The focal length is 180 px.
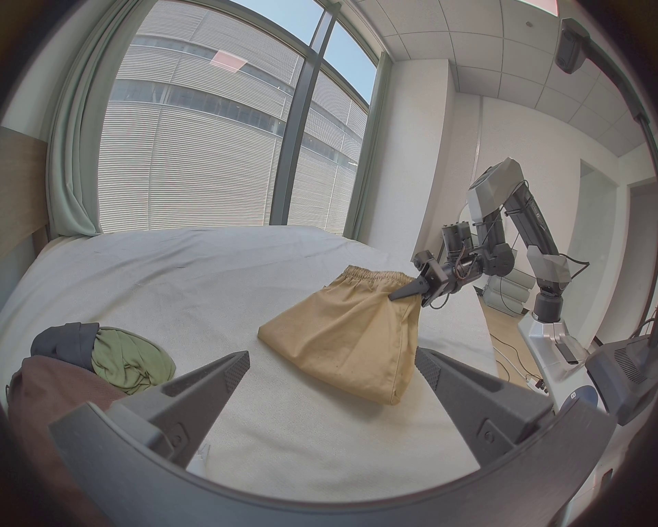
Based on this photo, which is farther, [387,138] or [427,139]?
[387,138]

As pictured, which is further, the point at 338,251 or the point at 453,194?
the point at 453,194

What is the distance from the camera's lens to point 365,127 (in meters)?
1.941

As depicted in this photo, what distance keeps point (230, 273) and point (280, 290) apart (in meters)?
0.171

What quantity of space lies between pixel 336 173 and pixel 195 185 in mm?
1432

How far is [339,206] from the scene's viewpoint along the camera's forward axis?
2092 millimetres

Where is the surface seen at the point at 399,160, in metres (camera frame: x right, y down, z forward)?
(0.834, -1.219, 1.822)

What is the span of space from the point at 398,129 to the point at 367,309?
236.0 cm

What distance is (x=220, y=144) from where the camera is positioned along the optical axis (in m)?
0.958

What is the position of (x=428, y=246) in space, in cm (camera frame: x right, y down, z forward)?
(147.2, -25.7, 239.9)

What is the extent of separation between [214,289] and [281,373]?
28.1 cm

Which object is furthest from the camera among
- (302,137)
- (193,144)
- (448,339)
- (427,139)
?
(427,139)

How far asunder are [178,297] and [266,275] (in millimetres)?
261

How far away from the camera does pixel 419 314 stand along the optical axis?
0.488 m

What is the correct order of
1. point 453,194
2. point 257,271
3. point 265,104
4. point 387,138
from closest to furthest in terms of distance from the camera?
point 257,271 < point 265,104 < point 387,138 < point 453,194

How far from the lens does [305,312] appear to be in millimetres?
323

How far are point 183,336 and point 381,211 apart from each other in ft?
7.125

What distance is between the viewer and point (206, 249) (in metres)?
0.625

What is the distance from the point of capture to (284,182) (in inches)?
54.88

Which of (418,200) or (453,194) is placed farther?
(453,194)

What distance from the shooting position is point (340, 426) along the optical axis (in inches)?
7.10

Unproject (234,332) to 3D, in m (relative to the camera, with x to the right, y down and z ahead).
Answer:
(-0.174, 0.126, 0.294)

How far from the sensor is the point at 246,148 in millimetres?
1117
